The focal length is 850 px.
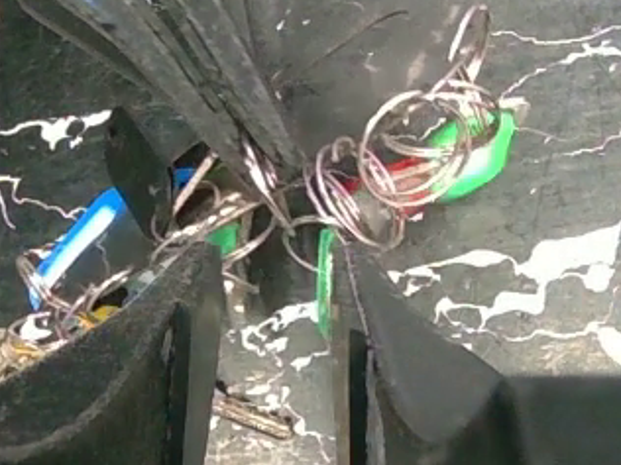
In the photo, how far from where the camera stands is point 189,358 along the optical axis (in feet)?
0.37

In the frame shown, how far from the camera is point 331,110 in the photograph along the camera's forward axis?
0.27 metres

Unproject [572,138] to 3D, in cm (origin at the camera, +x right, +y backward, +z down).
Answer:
(7.9, -25.4, -2.9)

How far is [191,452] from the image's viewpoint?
0.387 ft

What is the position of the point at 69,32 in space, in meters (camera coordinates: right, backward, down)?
(-0.054, -0.186, -0.045)

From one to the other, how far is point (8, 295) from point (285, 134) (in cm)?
14.6

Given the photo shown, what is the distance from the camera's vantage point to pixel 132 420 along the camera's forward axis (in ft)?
0.27

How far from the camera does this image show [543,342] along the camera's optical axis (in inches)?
9.56

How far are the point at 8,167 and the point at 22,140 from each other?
0.40 inches

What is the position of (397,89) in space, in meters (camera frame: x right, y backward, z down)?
(0.027, -0.266, -0.045)

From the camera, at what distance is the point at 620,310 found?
0.24 metres

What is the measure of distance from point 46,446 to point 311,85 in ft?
0.73

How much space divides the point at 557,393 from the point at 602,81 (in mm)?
241

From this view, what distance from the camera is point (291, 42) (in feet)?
0.90

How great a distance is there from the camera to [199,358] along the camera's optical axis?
12.6cm

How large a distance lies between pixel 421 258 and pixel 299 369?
0.158ft

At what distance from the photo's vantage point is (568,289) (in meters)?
0.24
